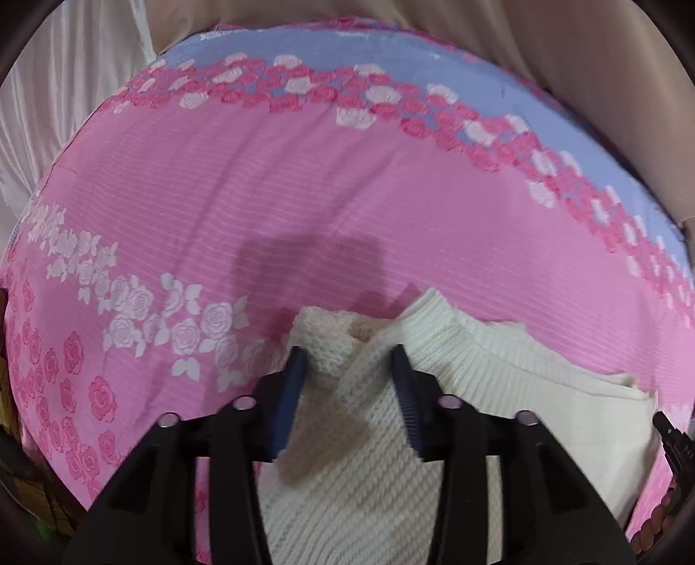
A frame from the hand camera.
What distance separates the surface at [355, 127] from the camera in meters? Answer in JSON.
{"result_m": 0.211}
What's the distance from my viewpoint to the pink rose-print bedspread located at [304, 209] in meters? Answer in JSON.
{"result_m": 0.182}
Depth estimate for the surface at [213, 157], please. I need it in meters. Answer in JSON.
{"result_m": 0.193}
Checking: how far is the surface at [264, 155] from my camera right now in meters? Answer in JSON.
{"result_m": 0.195}
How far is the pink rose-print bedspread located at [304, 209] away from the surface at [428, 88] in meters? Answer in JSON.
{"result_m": 0.229}
